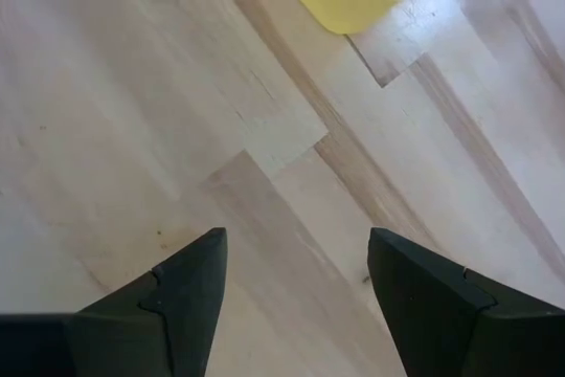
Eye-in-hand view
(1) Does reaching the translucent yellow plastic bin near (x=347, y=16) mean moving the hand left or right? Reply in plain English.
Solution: For alignment with the translucent yellow plastic bin near (x=347, y=16), the direction of travel is right.
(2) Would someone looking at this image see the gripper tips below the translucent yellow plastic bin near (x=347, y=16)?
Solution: Yes.
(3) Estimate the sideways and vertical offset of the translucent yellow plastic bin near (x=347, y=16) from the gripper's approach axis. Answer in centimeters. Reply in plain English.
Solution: Aligning the claw with the translucent yellow plastic bin near (x=347, y=16) in the end effector's frame takes 3.2cm right and 8.0cm up.
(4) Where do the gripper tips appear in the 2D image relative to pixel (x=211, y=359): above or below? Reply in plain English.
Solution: In the 2D image, the gripper tips are above pixel (x=211, y=359).
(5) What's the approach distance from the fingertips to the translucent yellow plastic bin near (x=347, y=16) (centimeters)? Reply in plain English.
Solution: The approach-axis offset between the TCP and the translucent yellow plastic bin near (x=347, y=16) is 12.1cm.
